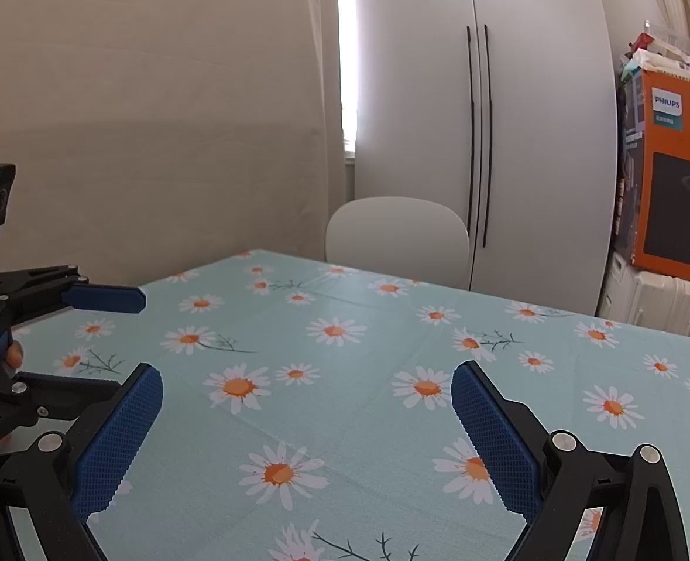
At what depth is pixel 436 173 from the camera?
4.013 feet

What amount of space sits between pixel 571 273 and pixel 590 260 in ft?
0.276

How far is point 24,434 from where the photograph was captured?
17.9 cm

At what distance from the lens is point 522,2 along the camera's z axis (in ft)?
2.792

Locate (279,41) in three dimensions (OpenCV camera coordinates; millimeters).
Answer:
(-141, -569, 713)

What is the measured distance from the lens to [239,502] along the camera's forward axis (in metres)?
0.178

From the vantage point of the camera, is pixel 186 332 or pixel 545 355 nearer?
pixel 545 355

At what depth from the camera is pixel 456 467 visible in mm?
211

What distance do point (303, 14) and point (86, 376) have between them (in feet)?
3.201

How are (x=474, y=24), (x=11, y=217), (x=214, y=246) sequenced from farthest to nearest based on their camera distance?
(x=474, y=24)
(x=214, y=246)
(x=11, y=217)

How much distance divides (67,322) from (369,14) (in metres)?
1.415

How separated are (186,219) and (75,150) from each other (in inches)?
9.40

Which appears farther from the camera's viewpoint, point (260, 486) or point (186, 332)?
point (186, 332)

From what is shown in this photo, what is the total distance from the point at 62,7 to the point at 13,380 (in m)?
0.545

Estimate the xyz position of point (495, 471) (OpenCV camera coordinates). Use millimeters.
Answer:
(41, 50, 80)

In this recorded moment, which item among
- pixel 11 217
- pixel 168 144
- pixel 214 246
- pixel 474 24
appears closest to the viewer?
pixel 11 217

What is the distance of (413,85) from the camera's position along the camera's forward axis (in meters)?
1.156

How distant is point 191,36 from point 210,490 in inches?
26.95

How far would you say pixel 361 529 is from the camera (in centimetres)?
16.7

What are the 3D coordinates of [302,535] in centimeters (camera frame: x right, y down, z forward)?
(-1.8, 14.0, 16.1)

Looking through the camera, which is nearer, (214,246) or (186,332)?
(186,332)

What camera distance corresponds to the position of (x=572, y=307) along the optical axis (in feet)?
3.600

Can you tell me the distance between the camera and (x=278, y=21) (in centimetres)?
70.0
